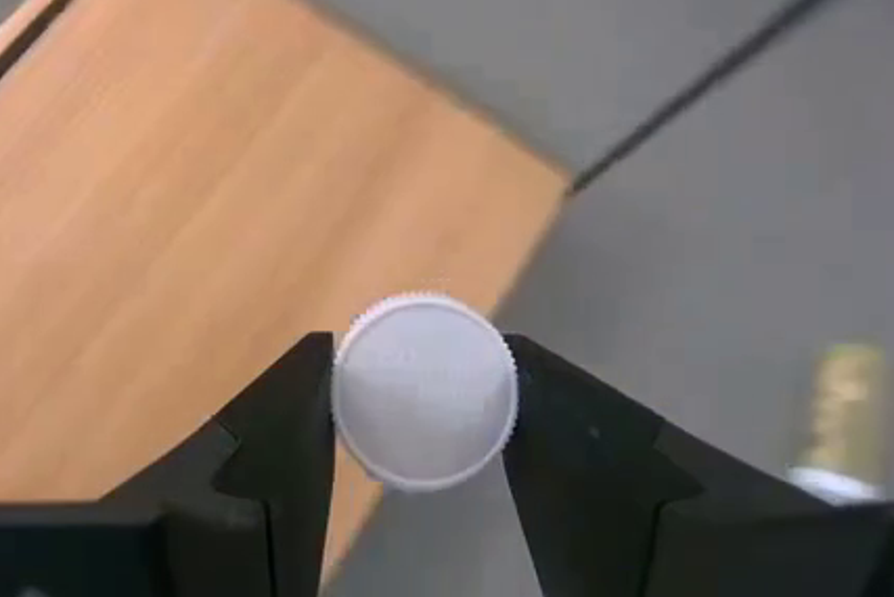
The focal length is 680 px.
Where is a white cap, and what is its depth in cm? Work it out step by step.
Location: (426, 371)
Endpoints: (423, 294), (423, 491)
Span in pixels = 491 - 294 = 197 px
Actual span ≈ 2.7 cm
Depth = focal length · actual span / span in pixels = 680 · 2.7 / 197 = 9.3 cm
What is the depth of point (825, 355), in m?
0.292
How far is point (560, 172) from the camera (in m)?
0.254
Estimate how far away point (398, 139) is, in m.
0.253
